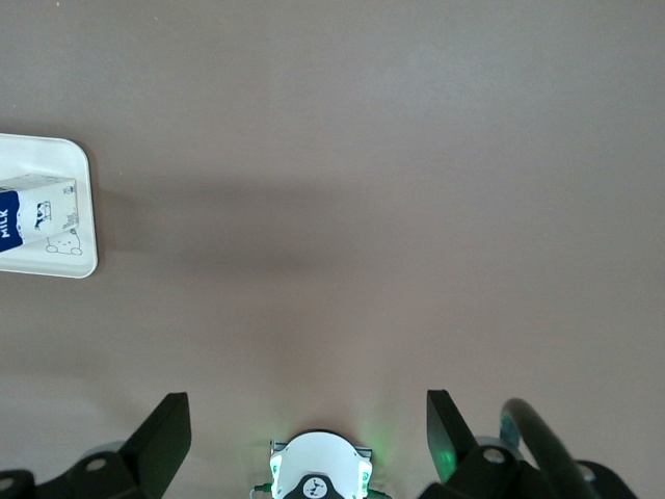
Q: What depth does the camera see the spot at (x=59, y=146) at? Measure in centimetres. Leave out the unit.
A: 59.0
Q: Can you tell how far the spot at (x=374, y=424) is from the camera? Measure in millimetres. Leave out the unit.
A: 713
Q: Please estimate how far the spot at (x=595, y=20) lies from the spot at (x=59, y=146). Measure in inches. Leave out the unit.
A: 29.9
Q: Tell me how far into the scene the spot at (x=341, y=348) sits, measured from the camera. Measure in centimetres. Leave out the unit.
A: 67.0
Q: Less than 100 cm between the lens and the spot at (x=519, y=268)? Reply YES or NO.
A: YES.
